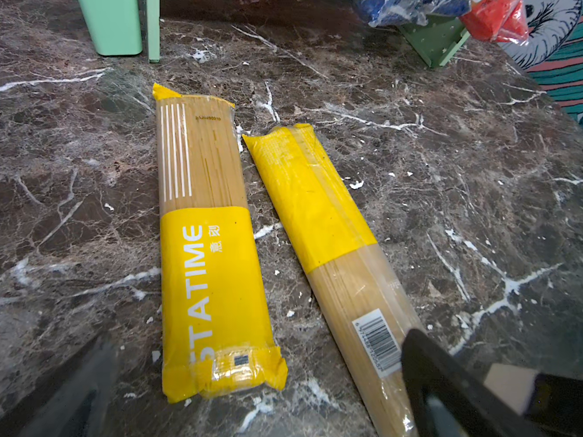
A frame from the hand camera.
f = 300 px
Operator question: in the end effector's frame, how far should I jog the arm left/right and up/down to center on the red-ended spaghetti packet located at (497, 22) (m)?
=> right: 0.289 and up: 0.084
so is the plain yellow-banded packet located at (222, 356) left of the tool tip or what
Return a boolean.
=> true
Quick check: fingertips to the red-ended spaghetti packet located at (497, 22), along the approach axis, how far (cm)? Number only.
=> 32.2
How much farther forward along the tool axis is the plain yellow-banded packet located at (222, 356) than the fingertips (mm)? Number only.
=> 63
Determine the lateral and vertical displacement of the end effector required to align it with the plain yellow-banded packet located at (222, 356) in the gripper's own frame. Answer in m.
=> left: 0.021 and down: 0.098
